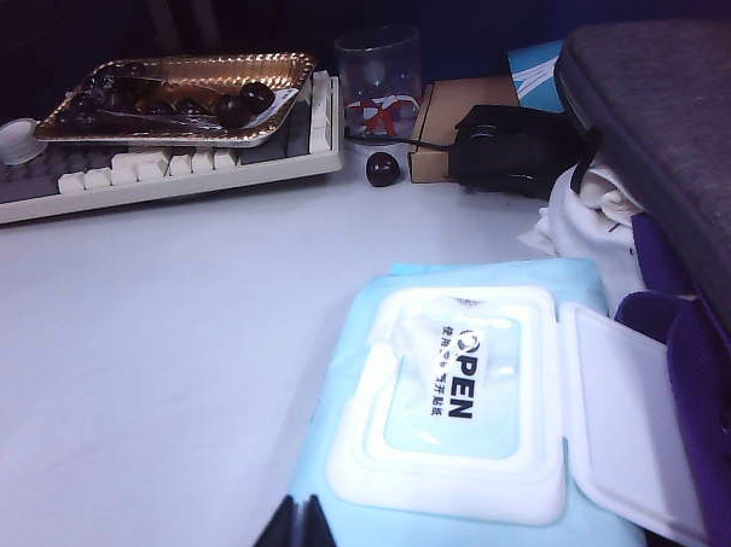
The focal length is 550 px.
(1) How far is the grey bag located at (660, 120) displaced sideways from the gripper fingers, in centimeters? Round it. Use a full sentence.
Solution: Laterally, the grey bag located at (660, 120) lies away from the gripper tips by 15 cm right.
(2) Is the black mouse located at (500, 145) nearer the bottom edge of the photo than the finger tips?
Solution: No.
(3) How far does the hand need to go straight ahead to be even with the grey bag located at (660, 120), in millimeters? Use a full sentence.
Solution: Measured along the approach axis, the fingertips are short of the grey bag located at (660, 120) by 207 mm.
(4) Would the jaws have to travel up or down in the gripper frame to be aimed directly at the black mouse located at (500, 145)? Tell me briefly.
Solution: Shift down.
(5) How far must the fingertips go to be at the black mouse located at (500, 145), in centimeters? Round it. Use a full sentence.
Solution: The gap from the gripper tips to the black mouse located at (500, 145) is around 35 cm.
